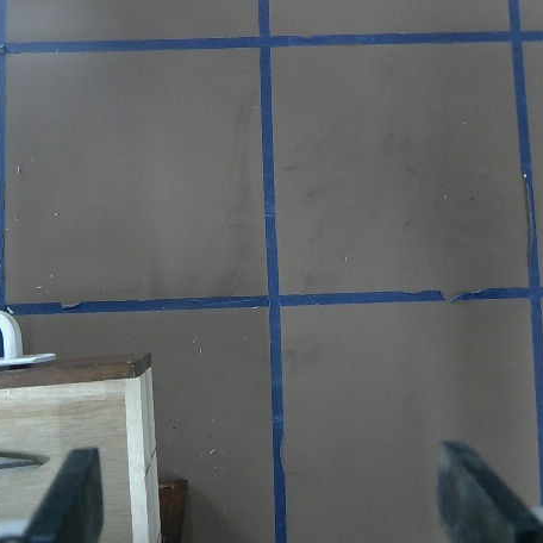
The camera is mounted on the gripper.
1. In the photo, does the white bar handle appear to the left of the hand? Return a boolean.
True
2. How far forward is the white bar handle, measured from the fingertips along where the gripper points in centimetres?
About 29.6cm
